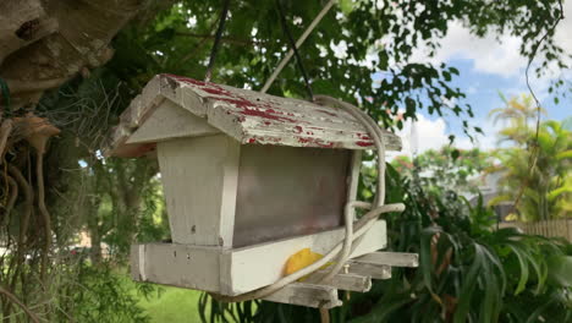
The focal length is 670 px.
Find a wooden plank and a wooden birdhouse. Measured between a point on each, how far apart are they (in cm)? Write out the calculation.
Wooden plank: pixel (280, 251), depth ~ 64.7 cm
Wooden birdhouse: pixel (248, 187), depth ~ 65.2 cm
Offset across the image ~ 6.8 cm
Depth offset = 65.2 - 64.7 = 0.5 cm
Distance = sqrt(offset across the image**2 + depth offset**2) = sqrt(6.8**2 + 0.5**2) = 6.8 cm
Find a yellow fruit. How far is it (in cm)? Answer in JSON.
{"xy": [301, 261], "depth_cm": 66.8}
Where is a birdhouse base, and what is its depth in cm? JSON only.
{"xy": [253, 262], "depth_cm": 61.1}
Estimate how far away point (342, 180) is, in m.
0.801
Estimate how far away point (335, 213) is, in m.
0.785
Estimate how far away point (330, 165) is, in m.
0.770
